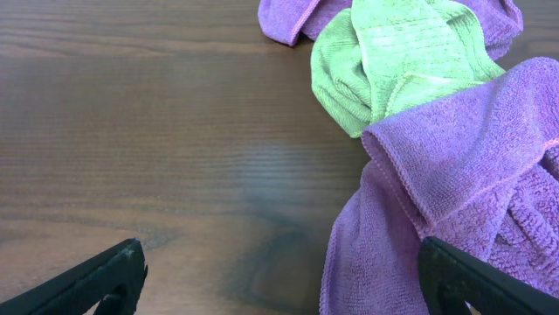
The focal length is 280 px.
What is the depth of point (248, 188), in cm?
20.6
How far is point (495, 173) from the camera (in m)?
0.16
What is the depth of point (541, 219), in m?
0.16
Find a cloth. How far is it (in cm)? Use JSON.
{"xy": [398, 55], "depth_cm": 21.4}
